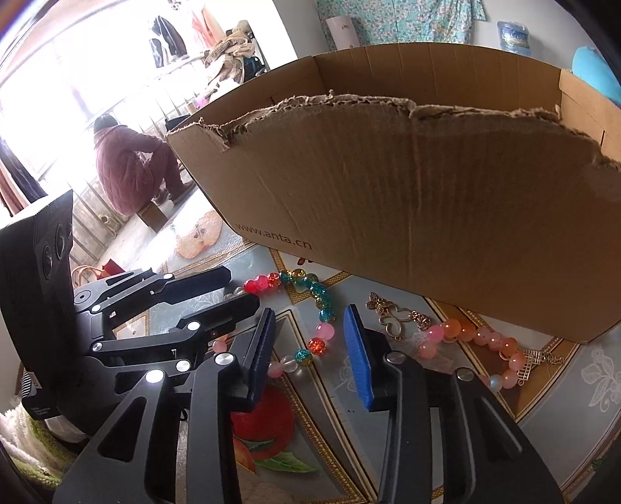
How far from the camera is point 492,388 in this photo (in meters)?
0.08

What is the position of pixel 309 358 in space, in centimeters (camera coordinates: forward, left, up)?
(12.5, -0.1, -5.7)

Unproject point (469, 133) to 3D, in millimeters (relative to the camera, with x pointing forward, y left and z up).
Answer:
(45, -41, 31)

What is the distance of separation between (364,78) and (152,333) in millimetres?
351

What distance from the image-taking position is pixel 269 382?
125mm

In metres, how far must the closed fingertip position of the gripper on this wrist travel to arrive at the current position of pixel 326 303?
0.02

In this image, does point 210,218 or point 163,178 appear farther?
point 163,178

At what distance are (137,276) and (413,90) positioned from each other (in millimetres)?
320

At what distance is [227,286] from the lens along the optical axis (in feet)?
0.60

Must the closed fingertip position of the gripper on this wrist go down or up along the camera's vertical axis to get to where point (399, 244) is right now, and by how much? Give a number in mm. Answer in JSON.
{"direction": "up", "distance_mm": 42}

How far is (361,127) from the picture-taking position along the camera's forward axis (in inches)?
2.46

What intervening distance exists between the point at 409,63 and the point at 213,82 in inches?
75.34

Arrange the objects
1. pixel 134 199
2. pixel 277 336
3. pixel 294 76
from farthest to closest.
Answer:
pixel 134 199, pixel 294 76, pixel 277 336

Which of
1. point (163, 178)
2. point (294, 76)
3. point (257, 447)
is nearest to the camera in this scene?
point (257, 447)

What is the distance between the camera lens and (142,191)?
3.874 feet

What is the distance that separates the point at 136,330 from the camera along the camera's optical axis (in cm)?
18.7

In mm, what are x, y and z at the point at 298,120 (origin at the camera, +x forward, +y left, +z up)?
(71, 3, 46)

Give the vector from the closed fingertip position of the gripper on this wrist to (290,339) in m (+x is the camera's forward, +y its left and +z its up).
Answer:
(0.010, 0.011, -0.014)

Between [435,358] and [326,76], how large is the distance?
312 millimetres

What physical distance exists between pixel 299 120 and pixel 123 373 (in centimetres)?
12.6

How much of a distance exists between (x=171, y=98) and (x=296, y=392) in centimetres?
269.0

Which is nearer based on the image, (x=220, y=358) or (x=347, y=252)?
(x=220, y=358)

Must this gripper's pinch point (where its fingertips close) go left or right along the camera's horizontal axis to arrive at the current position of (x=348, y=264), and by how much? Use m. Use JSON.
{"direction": "right", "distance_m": 0.024}

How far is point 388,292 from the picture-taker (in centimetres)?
13.7

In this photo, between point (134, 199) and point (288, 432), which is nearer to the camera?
point (288, 432)

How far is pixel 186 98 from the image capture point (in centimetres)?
183.2

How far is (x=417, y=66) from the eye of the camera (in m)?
0.17
